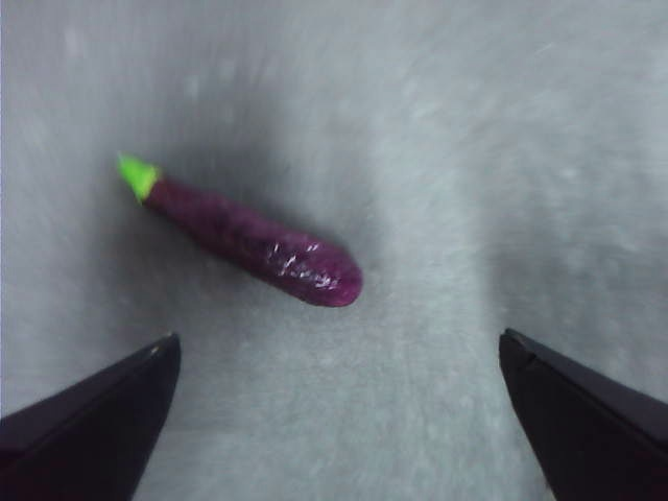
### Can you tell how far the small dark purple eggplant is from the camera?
Roughly 30.4 cm from the viewpoint.

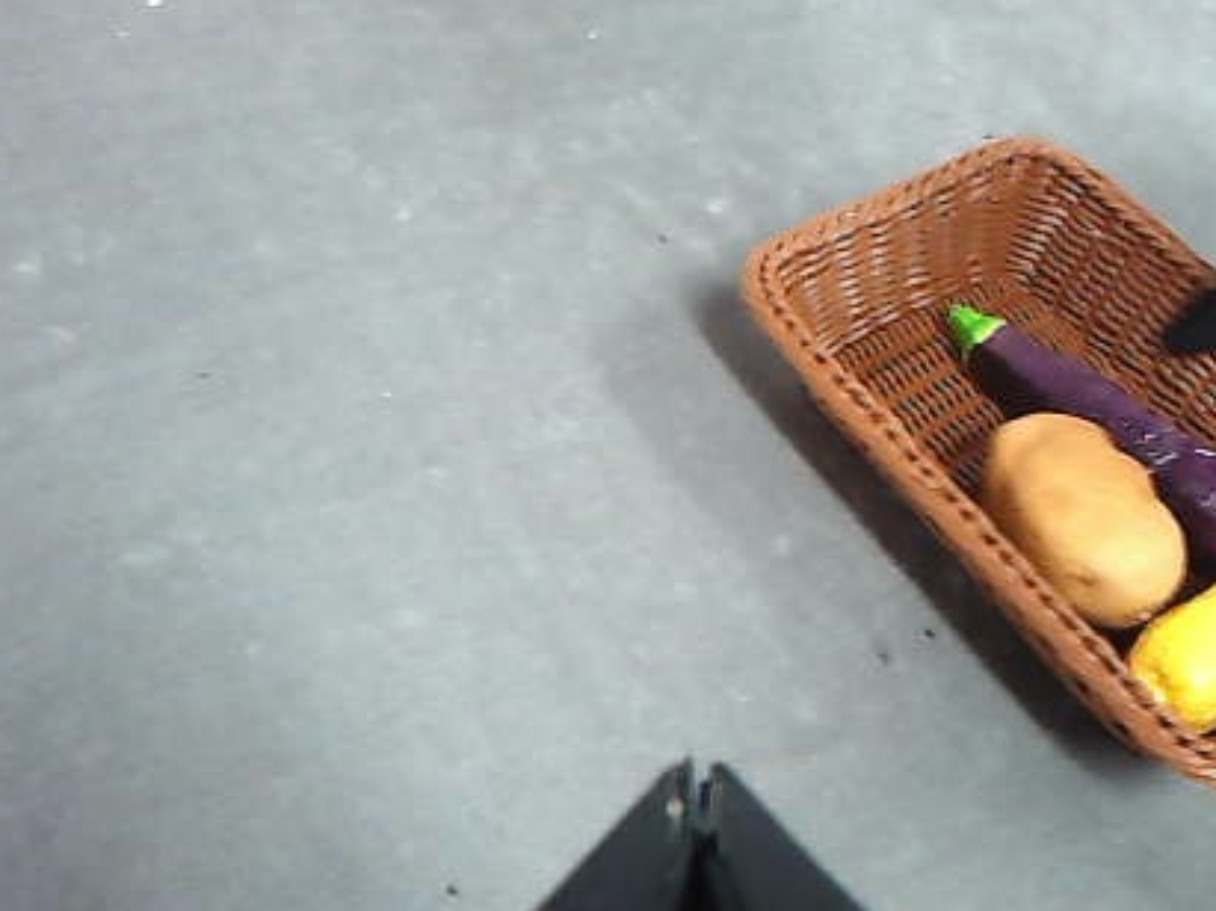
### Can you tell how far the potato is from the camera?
Roughly 50.7 cm from the viewpoint.

